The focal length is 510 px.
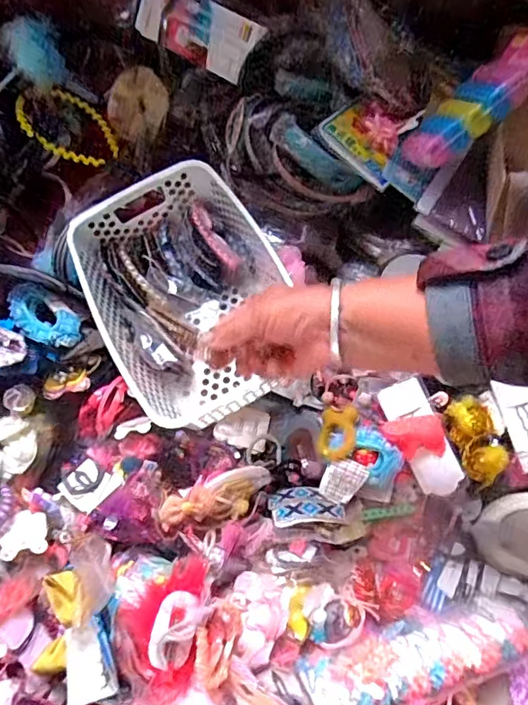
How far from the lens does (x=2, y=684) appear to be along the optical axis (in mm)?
481

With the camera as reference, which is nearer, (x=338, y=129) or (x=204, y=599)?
(x=204, y=599)

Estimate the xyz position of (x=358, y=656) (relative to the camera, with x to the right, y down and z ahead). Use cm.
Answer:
(8.2, 26.6, 43.6)

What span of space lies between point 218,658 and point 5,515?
9.86 inches

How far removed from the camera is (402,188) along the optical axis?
616 mm

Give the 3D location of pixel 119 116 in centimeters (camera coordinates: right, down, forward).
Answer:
(-21.1, -34.6, 77.3)

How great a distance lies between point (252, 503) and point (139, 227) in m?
0.37

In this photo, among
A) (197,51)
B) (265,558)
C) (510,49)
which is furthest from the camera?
(197,51)

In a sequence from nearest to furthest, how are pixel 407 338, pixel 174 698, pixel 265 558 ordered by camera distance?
pixel 407 338 < pixel 174 698 < pixel 265 558

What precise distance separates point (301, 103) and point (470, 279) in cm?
40.8

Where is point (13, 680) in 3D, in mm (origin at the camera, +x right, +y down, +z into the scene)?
(-236, 310, 488)

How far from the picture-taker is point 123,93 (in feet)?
2.51

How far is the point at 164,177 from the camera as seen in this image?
64.7 centimetres

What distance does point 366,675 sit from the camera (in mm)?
415

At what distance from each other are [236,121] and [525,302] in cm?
45.5

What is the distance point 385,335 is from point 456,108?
0.34 metres

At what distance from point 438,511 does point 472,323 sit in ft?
0.98

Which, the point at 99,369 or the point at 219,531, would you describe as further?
the point at 99,369

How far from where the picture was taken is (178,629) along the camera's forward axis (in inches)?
16.84

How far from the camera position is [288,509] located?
0.54 metres

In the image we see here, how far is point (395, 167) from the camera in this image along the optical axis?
0.61 m

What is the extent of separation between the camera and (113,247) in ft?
2.13

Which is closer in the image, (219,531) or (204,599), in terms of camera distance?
(204,599)
